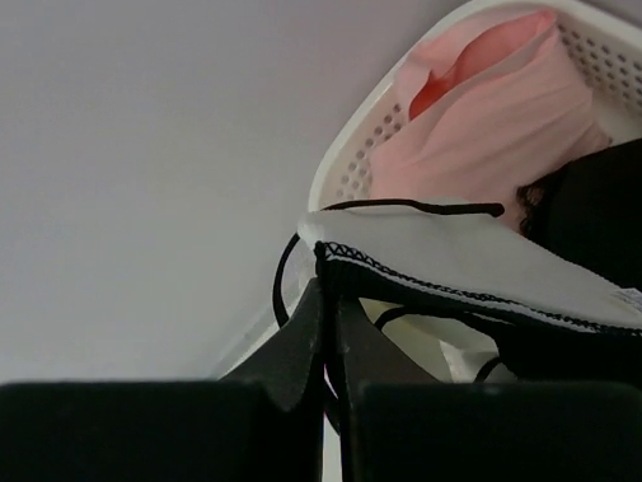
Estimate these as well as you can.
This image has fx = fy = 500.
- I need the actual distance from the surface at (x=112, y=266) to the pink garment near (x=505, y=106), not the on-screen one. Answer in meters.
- 0.304 meters
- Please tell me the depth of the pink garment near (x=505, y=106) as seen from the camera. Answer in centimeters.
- 29.2 centimeters
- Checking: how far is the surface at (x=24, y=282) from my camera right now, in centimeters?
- 36.0 centimeters
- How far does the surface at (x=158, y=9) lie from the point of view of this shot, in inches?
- 10.7 inches
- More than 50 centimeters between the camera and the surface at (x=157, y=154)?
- nope
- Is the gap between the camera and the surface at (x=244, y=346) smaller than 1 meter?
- yep
